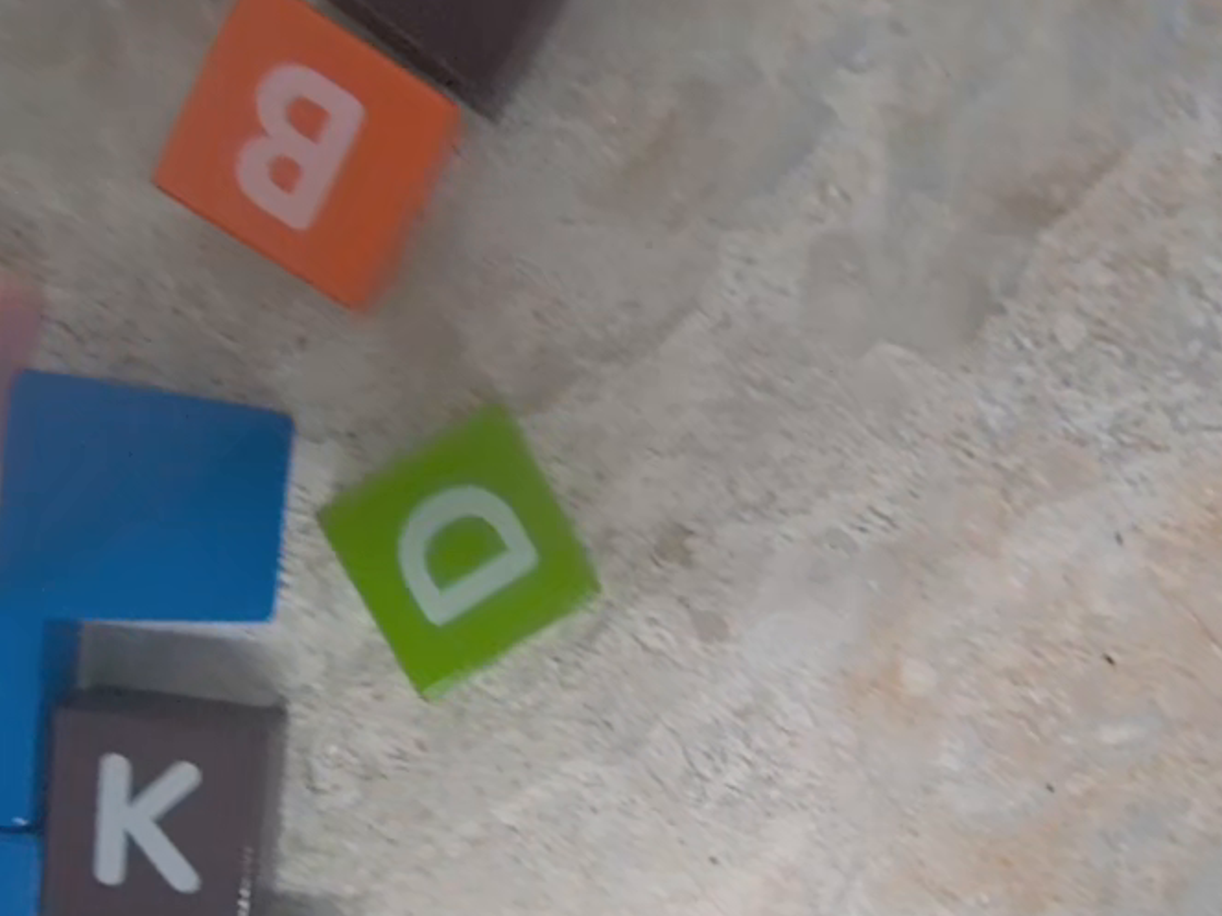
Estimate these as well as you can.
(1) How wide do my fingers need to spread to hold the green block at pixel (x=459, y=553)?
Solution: 0.03m
